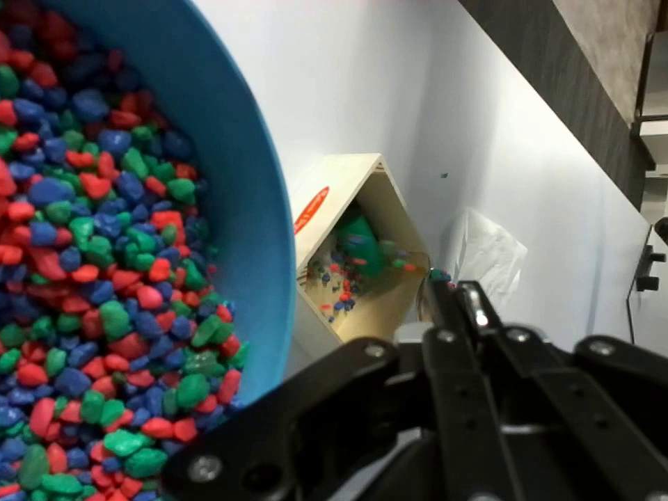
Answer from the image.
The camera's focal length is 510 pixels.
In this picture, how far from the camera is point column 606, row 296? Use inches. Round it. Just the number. 43
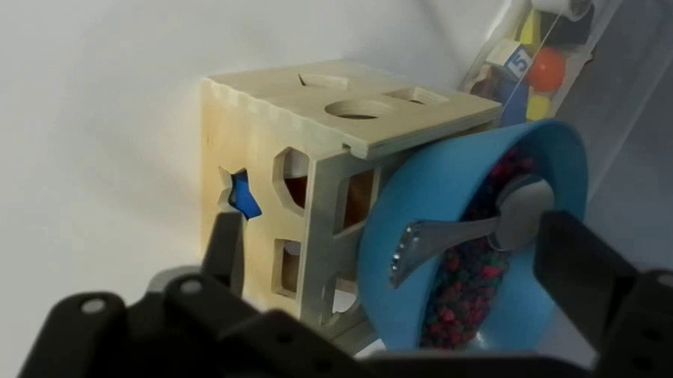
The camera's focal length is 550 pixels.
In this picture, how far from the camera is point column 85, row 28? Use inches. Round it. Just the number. 11
